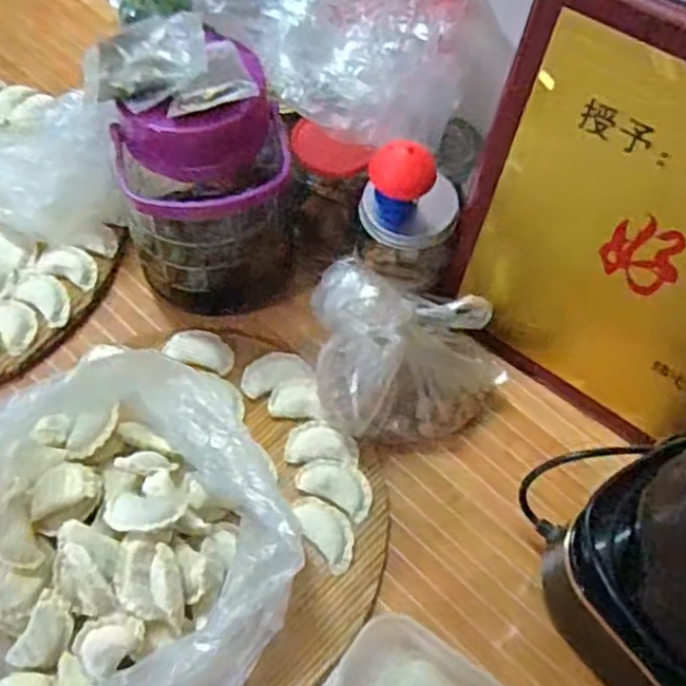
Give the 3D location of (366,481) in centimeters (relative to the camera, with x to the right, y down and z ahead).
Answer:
(2.0, 12.0, 63.9)

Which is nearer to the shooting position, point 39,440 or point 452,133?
point 39,440

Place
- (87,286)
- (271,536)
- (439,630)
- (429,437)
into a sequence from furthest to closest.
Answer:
(87,286)
(429,437)
(439,630)
(271,536)

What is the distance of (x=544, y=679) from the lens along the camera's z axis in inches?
22.45

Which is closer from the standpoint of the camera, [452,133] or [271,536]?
[271,536]

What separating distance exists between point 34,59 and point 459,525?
2.659 ft

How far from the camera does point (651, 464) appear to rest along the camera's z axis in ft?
1.754

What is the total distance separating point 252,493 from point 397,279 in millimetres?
254

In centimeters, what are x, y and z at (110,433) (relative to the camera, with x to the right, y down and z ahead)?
(-19.8, 7.7, 61.9)

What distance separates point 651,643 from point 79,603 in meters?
0.417

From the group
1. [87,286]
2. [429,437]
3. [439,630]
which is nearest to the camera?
[439,630]

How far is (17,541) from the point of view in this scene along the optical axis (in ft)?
1.854

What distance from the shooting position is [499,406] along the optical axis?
27.45 inches

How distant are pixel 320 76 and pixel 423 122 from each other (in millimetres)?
99

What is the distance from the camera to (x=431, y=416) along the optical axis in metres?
0.654

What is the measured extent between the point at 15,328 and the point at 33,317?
0.021 meters

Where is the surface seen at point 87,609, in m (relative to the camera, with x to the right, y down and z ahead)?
(-0.194, 0.202, 0.549)

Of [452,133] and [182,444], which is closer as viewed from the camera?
[182,444]

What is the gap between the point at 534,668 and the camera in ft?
1.885

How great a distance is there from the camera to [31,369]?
713mm

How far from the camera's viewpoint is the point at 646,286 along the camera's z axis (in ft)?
1.865

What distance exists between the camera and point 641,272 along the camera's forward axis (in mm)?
567

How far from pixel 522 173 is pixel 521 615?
37.9 centimetres
